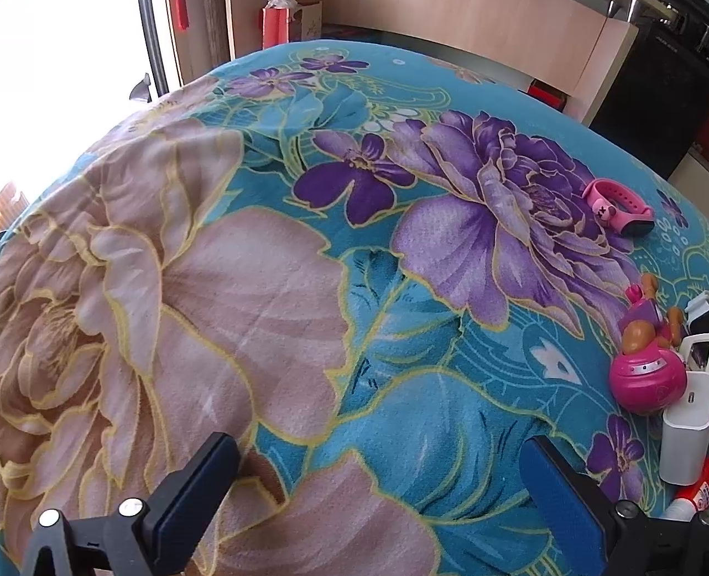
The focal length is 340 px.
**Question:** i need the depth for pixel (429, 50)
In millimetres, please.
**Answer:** 1256

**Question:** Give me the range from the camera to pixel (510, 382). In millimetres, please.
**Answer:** 123

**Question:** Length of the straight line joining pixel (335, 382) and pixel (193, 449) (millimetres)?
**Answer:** 59

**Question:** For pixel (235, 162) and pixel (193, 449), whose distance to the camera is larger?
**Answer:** pixel (235, 162)

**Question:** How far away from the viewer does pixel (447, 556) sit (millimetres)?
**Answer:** 84

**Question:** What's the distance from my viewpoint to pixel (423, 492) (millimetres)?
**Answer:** 97

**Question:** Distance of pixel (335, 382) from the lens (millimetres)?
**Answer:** 119

